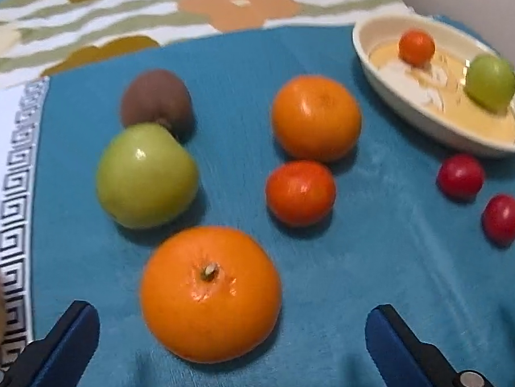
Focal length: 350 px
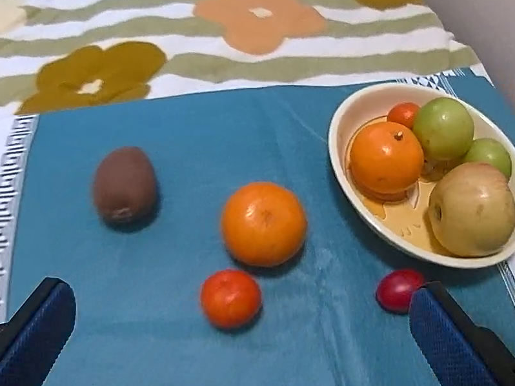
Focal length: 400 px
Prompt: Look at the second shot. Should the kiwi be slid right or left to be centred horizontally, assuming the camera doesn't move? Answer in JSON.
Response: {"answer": "right"}

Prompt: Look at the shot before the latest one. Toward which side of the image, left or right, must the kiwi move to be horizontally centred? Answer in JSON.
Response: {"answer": "right"}

